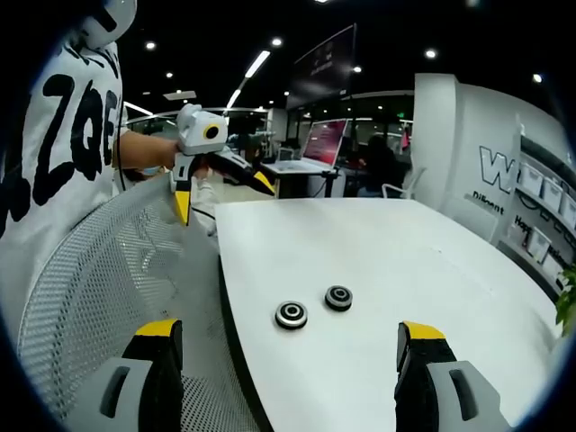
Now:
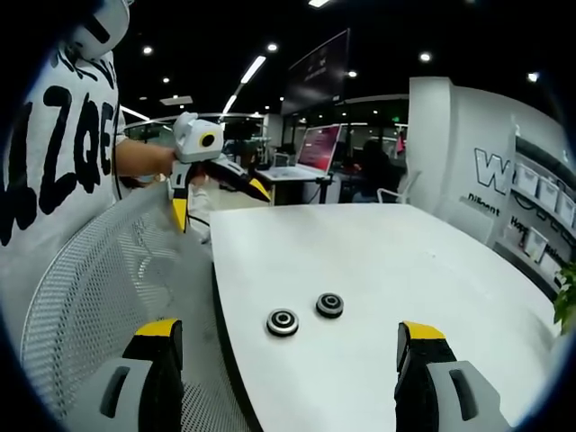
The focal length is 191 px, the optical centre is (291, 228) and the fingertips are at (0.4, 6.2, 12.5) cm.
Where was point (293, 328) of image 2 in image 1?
[302, 321]
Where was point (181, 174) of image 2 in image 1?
[184, 166]
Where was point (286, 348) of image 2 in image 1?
[295, 342]
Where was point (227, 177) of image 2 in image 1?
[231, 170]
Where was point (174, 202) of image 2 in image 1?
[176, 195]
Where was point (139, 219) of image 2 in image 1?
[142, 211]
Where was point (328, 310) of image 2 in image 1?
[337, 303]
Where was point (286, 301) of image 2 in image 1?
[295, 294]
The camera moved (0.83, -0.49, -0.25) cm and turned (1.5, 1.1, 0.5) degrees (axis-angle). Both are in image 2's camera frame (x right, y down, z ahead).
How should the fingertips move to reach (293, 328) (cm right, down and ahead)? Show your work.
In image 1: (302, 321)
Lens distortion: small
Without the rotation = (302, 321) rotated by (-1.5, -1.1, -0.5) degrees = (299, 327)
Shift in x = 299 - 293 = 6 px, too small to triangulate
Depth by eye ~ 22.5 cm
Right of the camera ~ 0.3 cm
Down from the camera ~ 13.1 cm
Offset = (right, down, depth) - fingertips = (0.3, 13.1, 22.5) - (0.4, 6.2, 12.5) = (-0.1, 6.9, 10.0) cm
Between the fingers? no
